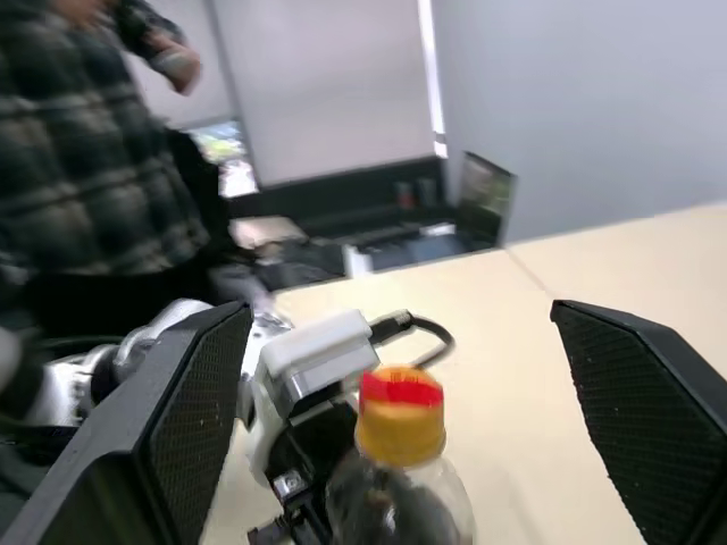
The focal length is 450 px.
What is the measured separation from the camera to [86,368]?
1.058ft

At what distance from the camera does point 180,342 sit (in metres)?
0.074

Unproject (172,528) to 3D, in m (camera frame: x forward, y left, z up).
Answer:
(0.063, 0.026, -0.037)

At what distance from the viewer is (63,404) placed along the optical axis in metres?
0.314

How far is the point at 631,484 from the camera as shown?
75mm

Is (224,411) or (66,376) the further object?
(66,376)

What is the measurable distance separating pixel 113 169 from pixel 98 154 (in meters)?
0.030

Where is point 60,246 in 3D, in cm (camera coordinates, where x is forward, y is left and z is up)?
(68.5, 45.5, 3.9)

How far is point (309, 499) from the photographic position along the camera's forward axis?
195 mm

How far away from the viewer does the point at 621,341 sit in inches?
3.02

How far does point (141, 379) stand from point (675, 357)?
8.1 centimetres

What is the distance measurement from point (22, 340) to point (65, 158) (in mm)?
440

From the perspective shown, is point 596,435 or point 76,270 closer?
point 596,435

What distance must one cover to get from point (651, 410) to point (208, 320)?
7.6 cm

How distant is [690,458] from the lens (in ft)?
0.204

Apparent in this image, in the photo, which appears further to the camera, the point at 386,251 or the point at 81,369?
the point at 386,251

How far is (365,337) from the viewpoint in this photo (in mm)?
193
